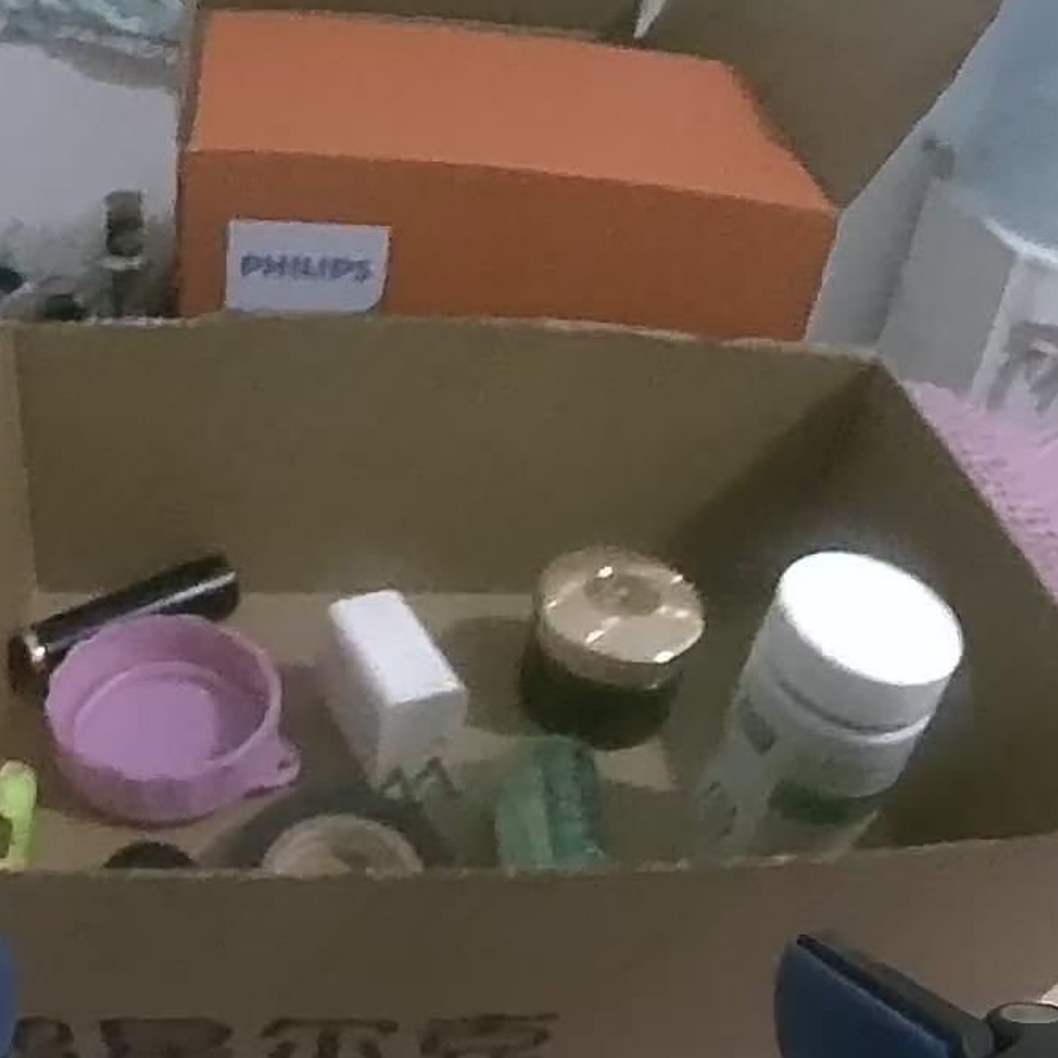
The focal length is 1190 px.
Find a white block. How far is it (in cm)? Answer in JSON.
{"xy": [395, 672], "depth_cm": 34.2}
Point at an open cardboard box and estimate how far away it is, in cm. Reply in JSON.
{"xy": [420, 966], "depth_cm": 23.2}
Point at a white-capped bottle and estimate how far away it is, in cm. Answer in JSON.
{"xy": [846, 696], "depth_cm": 27.0}
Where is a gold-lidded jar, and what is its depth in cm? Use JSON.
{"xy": [616, 631], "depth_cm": 36.7}
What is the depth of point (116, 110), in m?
1.28
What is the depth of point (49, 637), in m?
0.37
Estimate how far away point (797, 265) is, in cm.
70.9
